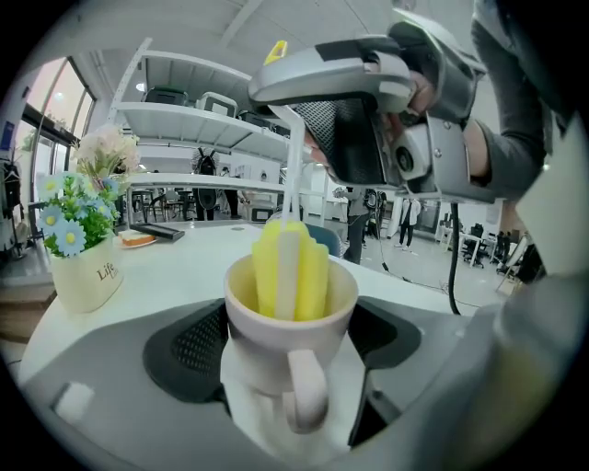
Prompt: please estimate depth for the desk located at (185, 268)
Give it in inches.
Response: About 9.4 in from the camera.

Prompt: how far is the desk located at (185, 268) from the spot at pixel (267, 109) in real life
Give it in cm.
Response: ~29.9 cm

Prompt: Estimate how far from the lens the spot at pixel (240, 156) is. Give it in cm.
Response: It's roughly 510.6 cm from the lens.

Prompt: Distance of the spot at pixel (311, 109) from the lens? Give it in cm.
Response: The camera is 9.9 cm from the spot at pixel (311, 109).

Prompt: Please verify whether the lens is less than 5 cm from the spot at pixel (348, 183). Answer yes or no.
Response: No

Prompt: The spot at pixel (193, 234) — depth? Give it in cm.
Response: Roughly 45.9 cm from the viewpoint.

